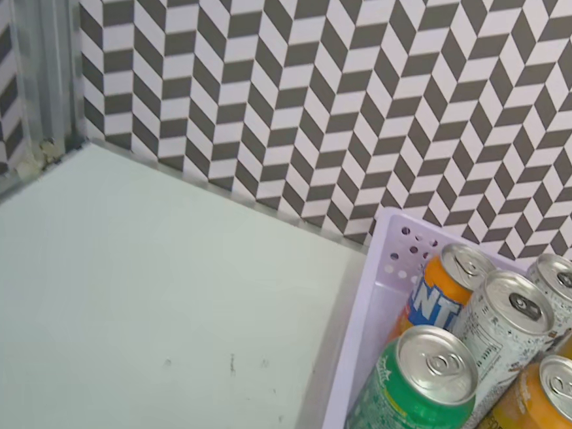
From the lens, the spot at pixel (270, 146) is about 487 millimetres away.
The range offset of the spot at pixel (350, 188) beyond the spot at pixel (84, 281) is 84 millimetres.
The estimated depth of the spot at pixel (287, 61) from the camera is 441 millimetres.
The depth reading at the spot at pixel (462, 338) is 282 millimetres.
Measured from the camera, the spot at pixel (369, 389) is 268 millimetres away.
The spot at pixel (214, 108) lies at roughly 484 millimetres from the camera.
